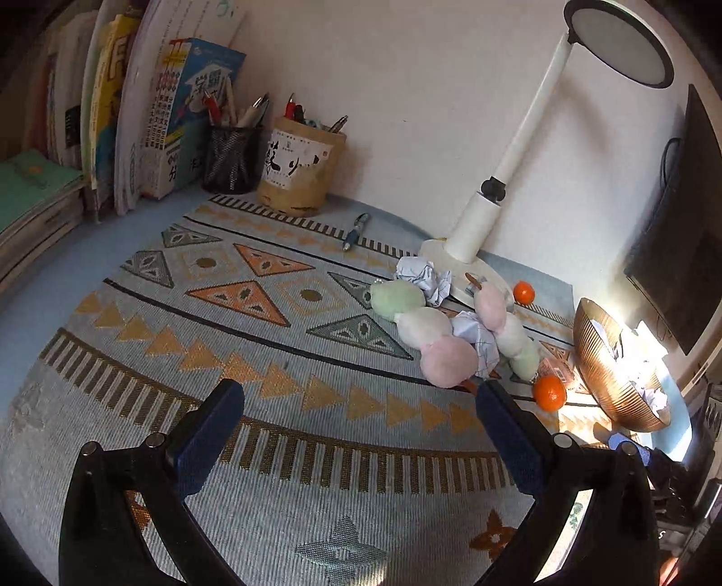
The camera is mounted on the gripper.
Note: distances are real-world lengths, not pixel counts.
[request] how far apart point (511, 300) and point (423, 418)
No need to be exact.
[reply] 0.26 m
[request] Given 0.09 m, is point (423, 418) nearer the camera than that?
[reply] no
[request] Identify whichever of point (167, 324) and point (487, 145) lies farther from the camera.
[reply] point (487, 145)
